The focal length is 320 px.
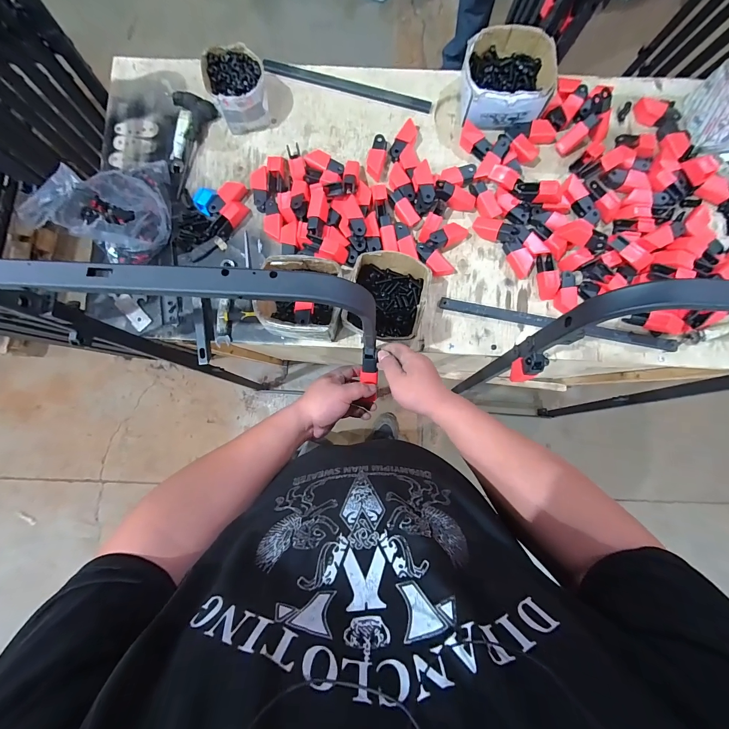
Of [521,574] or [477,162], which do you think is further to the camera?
[477,162]

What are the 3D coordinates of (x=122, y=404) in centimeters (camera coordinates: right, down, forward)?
(-109.0, 18.0, 144.5)

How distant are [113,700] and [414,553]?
0.189m

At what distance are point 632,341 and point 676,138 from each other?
0.448m

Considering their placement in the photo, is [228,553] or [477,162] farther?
[477,162]

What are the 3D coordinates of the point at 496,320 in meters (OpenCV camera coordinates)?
(0.268, -0.089, 0.654)

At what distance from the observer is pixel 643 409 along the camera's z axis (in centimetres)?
149.8

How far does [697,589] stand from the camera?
24.9 centimetres

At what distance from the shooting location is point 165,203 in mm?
657

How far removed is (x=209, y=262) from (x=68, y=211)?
0.262 meters

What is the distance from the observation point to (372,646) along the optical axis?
0.671 ft

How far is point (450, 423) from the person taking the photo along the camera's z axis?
42.0 cm

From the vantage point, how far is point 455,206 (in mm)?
663

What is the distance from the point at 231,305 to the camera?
0.660m

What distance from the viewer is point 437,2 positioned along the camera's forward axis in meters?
1.788

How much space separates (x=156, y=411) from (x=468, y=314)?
1443mm

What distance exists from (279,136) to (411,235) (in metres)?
0.370

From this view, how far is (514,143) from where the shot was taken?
0.669 meters

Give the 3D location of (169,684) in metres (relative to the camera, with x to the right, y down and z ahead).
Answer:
(-0.106, 0.174, 0.175)

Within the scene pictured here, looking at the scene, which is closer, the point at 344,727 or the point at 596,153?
the point at 344,727

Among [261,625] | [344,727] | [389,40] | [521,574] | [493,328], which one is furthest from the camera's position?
[389,40]

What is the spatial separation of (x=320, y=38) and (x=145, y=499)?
229.5 cm

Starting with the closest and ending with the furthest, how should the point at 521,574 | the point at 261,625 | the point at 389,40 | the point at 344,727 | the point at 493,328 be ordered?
the point at 344,727, the point at 261,625, the point at 521,574, the point at 493,328, the point at 389,40
